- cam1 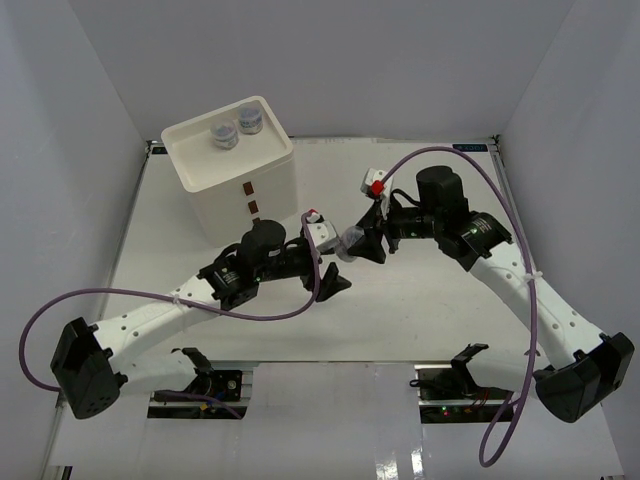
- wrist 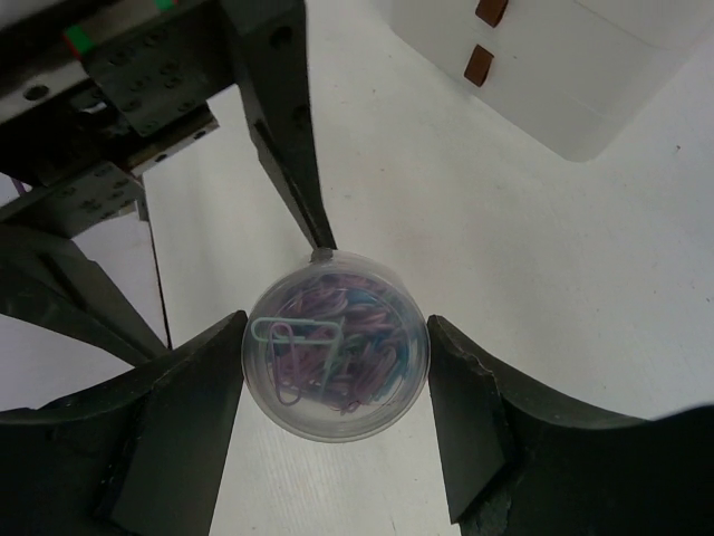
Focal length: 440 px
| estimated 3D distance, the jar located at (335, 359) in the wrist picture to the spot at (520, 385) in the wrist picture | 6.8 centimetres |
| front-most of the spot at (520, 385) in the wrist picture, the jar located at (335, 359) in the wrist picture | The spot at (520, 385) in the wrist picture |
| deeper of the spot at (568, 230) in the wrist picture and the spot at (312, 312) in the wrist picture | The spot at (568, 230) in the wrist picture |
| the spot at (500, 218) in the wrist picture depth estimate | 42.5 centimetres |
